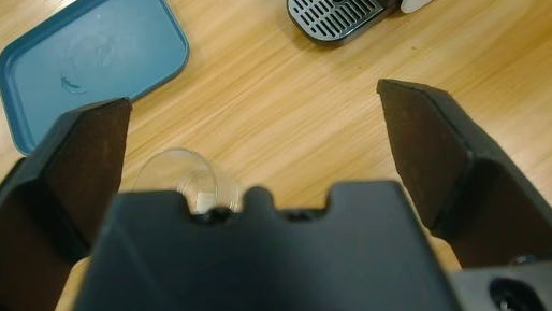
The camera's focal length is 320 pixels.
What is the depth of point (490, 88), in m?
0.302
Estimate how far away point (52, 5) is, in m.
0.435
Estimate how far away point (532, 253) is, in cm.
6.1
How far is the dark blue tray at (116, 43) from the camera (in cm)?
40.3
